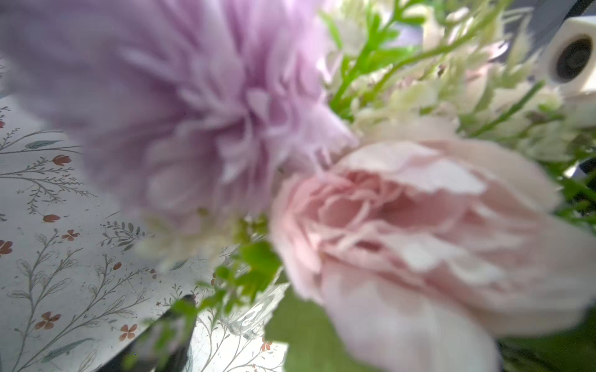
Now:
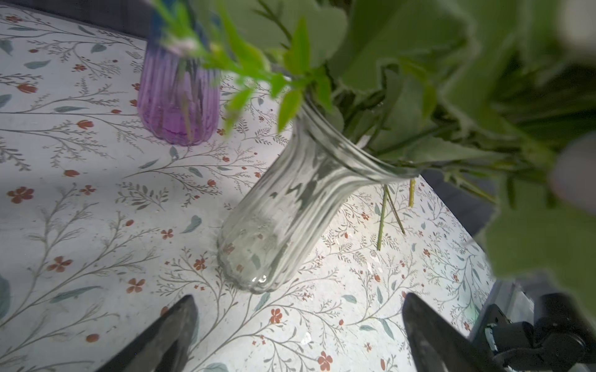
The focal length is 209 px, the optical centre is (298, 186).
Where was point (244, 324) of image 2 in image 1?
[236, 356]
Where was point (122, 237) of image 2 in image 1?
[110, 282]
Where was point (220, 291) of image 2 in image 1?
[212, 326]
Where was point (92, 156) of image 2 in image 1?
[73, 196]
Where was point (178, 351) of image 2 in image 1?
on the gripper
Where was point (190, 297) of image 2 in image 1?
on the gripper
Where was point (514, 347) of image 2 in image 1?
hidden
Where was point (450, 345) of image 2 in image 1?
on the gripper
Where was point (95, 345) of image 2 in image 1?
out of view
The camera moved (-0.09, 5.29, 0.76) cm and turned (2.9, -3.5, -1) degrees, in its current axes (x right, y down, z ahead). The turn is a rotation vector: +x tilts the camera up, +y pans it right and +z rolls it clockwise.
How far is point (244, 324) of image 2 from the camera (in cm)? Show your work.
Same point in image 1: (236, 356)
Lens distortion: small, but non-square pixels can throw off triangulation
Depth ≈ 22.4 cm
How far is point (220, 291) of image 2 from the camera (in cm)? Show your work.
Same point in image 1: (212, 326)
Lens distortion: small, but non-square pixels can throw off triangulation
Depth ≈ 23.1 cm
